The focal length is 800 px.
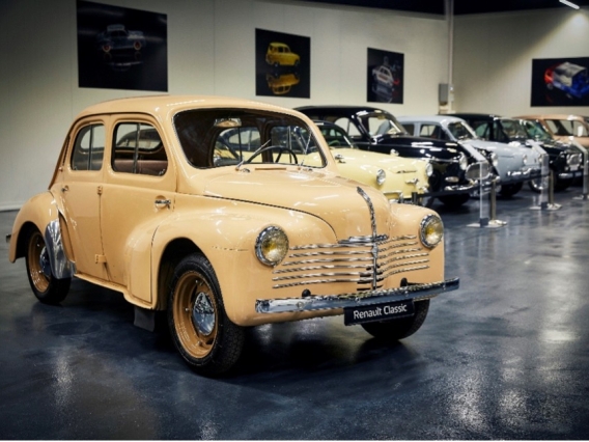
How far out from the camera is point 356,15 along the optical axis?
878 inches

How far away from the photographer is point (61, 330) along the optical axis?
19.3 ft

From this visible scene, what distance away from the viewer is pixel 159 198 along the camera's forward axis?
213 inches

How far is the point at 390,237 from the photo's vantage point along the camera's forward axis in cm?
508

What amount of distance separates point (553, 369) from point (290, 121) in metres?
2.66

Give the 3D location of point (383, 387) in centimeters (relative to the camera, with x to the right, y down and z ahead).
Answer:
(51, 96, 461)

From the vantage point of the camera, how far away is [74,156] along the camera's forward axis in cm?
652

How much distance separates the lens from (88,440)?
3.78 meters

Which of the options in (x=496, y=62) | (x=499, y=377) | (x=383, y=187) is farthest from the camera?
(x=496, y=62)

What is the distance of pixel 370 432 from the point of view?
390 centimetres

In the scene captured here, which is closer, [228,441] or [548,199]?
[228,441]

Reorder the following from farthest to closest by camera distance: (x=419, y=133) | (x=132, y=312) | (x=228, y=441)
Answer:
(x=419, y=133) → (x=132, y=312) → (x=228, y=441)

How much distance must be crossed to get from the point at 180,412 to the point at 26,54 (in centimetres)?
1142

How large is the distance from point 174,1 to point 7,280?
399 inches

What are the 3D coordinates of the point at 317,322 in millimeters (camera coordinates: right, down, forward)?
(180, 778, 6145)

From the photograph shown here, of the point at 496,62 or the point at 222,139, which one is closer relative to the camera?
the point at 222,139

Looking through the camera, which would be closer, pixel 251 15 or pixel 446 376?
pixel 446 376

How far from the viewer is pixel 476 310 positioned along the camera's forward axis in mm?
6566

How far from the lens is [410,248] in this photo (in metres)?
5.20

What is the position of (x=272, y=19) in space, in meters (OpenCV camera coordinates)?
(-0.54, -4.85, 19.20)

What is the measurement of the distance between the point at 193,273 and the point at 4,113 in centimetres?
1031

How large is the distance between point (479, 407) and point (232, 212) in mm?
1844

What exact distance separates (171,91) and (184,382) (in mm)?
12649
